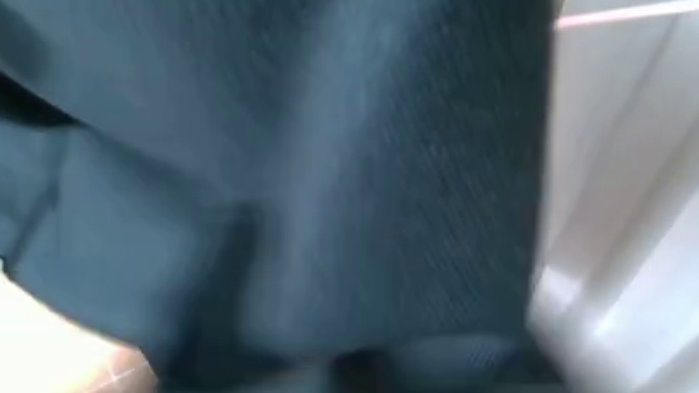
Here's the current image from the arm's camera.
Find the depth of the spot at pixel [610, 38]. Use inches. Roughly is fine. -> Close to 28 in.
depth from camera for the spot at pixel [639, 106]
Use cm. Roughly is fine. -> Approximately 73 cm.
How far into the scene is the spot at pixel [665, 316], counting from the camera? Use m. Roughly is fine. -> Close to 0.85 m.
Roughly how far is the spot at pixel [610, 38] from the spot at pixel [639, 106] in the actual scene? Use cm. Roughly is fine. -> Around 9 cm.
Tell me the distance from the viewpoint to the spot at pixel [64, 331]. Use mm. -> The camera is 1168 mm from the spot at pixel [64, 331].
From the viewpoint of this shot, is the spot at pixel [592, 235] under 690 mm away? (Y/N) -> N.
